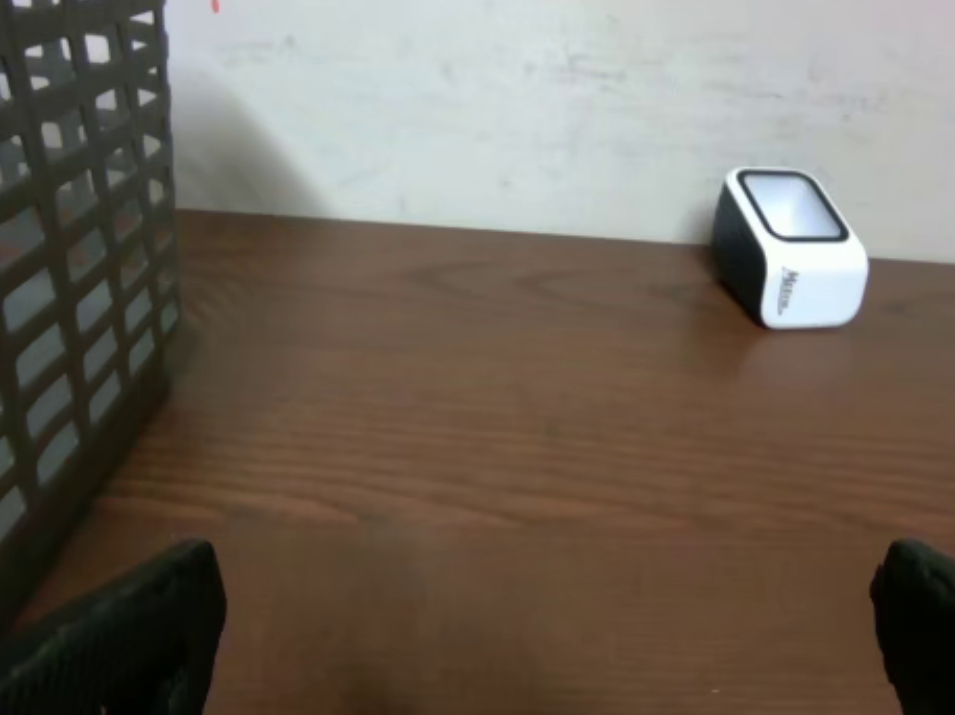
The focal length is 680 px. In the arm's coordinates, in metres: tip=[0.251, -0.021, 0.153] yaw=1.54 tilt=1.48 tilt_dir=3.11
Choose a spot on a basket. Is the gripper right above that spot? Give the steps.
Basket: pixel (26, 305)
Where the gripper would land: below the picture
Gap right in the picture ≈ -0.185 m
Gap up in the picture ≈ 0.150 m
Picture right, in the arm's axes = (cos(yaw), sin(yaw)) = (cos(1.54), sin(1.54)) = (0.031, 1.000)
Picture up, in the arm's axes = (-sin(yaw), cos(yaw)) = (-1.000, 0.031)
Move = gap right * picture right + gap up * picture up = -0.185 * (0.031, 1.000) + 0.150 * (-1.000, 0.031) = (-0.156, -0.180) m
Target = tip + move = (0.251, -0.021) + (-0.156, -0.180) = (0.095, -0.201) m
Distance to move = sqrt((-0.156)^2 + (-0.180)^2) = 0.238 m
Lined up (within 0.02 m)? 0.238 >= 0.02, so no
